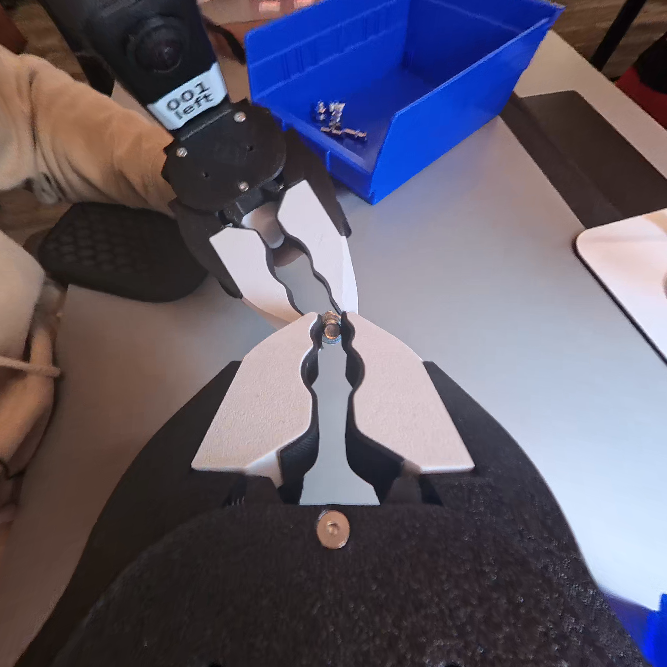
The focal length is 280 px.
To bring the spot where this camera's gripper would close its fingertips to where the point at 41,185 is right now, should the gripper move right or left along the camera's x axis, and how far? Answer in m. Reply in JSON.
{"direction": "left", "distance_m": 0.313}

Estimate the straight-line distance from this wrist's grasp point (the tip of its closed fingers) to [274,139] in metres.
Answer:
0.113

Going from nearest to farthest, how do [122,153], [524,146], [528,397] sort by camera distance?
[528,397]
[122,153]
[524,146]

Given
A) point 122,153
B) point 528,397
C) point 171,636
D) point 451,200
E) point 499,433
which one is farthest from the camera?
point 451,200

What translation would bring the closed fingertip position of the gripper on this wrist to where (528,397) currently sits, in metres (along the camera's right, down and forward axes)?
(0.165, 0.062, 0.092)

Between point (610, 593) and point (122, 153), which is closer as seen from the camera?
point (610, 593)

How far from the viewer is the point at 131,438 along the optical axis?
22.8 centimetres

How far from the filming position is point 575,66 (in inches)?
17.65

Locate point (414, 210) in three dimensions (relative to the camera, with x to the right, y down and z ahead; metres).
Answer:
(0.095, -0.144, 0.326)

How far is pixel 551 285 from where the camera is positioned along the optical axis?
281mm

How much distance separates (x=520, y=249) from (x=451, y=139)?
0.551 ft

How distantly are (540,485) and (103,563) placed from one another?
86mm

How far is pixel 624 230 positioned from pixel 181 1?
420 millimetres

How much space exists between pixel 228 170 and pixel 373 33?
41.2 centimetres

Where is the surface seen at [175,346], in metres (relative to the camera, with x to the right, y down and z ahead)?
(-0.147, 0.012, 0.260)

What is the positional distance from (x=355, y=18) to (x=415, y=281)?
1.197 ft

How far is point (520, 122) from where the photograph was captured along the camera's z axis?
15.35 inches

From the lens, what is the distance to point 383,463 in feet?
0.220

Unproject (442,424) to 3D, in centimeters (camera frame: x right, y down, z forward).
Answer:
(2.9, 2.4, 7.3)

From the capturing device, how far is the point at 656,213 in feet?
1.022

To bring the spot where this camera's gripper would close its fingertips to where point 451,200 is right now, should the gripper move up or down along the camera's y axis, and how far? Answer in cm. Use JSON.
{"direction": "up", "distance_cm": 14.9}

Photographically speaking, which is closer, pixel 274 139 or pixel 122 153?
pixel 274 139

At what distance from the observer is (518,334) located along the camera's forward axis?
10.23 inches

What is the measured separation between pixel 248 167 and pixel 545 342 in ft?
0.920

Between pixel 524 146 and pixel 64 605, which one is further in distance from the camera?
pixel 524 146

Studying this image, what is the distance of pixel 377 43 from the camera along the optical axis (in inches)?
15.86

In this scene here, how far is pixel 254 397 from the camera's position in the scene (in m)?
0.082
